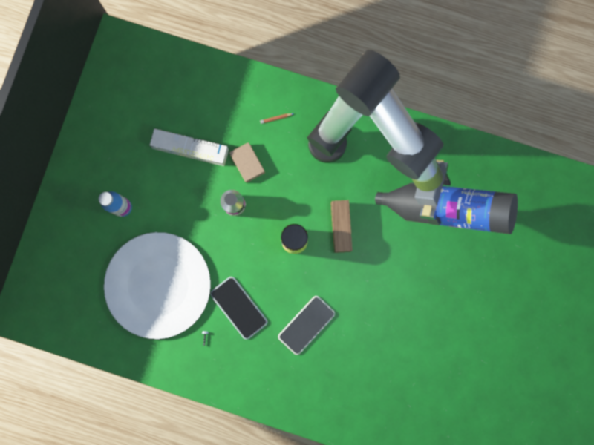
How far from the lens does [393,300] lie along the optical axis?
1.738 meters

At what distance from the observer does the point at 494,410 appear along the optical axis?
67.26 inches

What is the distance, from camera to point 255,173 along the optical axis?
1.748 meters

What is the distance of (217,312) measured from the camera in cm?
173.7

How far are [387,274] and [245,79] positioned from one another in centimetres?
63.3

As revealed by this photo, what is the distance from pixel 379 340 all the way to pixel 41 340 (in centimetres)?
85.8

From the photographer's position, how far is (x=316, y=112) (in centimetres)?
179.2

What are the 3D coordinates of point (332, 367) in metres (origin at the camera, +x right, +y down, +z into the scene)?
(0.089, 0.367, 1.721)

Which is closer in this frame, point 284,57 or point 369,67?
point 369,67

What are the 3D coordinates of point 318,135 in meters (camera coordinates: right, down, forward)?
(0.052, -0.209, 1.628)

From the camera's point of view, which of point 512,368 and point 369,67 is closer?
point 369,67

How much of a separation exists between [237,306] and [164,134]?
18.83 inches

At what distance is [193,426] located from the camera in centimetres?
236.2

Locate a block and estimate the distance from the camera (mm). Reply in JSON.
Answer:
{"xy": [341, 226], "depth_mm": 1710}

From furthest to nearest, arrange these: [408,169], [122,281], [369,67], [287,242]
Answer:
[122,281]
[287,242]
[408,169]
[369,67]

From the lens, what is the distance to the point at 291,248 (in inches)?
64.23

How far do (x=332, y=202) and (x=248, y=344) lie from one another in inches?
16.44

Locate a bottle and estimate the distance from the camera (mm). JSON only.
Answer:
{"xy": [457, 208], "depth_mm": 1462}

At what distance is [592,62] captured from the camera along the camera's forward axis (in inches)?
98.33
